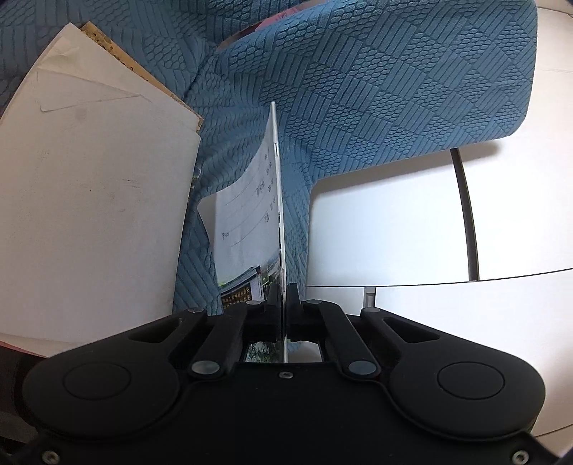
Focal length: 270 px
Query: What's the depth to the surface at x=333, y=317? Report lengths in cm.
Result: 9.4 cm
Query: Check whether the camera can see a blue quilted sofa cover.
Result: yes
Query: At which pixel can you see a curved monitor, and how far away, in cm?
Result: No curved monitor in view, so I can't say.
